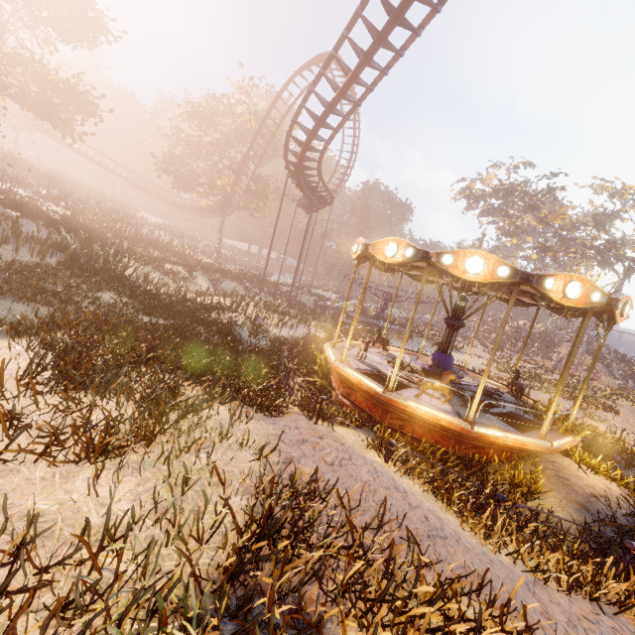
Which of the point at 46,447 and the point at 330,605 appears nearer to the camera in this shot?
the point at 330,605

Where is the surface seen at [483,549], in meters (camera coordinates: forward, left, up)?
(4.63, -2.42, -3.38)

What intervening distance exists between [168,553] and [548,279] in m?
7.70

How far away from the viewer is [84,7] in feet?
68.5

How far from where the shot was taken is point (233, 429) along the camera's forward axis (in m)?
5.21

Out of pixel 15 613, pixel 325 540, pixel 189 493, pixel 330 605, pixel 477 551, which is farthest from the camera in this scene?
pixel 477 551

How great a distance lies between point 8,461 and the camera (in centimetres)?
300

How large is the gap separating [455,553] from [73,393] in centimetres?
563

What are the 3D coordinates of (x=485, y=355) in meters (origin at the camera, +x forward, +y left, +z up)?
(31.59, -16.73, -3.80)

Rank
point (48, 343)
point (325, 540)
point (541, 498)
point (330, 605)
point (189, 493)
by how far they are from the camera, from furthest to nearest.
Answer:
point (541, 498)
point (48, 343)
point (189, 493)
point (325, 540)
point (330, 605)

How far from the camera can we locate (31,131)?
49.2 m

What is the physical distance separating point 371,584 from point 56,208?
34949 mm

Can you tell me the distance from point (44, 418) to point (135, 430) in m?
0.98

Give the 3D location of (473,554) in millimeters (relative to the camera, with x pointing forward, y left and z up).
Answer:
(4234, -2084, -3156)

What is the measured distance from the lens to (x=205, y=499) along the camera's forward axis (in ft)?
10.3

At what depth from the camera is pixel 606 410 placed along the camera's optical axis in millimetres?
19188

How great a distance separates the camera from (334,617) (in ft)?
8.71

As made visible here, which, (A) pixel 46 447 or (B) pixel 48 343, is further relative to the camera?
(B) pixel 48 343

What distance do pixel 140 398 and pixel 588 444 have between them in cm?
1366

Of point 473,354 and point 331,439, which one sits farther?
point 473,354

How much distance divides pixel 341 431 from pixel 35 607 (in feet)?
20.0

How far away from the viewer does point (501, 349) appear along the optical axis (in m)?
41.4

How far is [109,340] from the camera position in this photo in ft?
21.7
